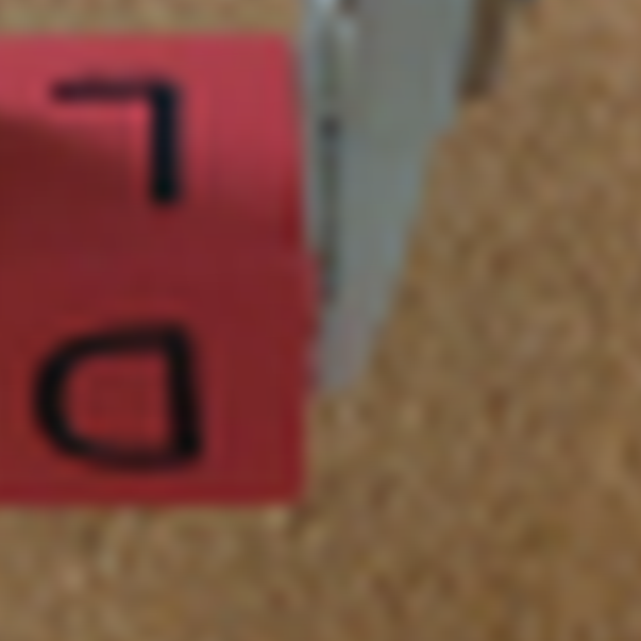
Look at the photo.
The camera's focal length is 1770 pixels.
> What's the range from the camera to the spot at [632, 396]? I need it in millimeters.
308 millimeters
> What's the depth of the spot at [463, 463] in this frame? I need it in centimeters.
30.1 centimeters
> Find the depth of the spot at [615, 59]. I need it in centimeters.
36.8 centimeters
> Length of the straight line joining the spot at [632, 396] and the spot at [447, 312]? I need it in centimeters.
3.7 centimeters
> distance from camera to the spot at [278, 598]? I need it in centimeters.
28.7 centimeters
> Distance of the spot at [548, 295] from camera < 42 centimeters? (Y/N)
Y
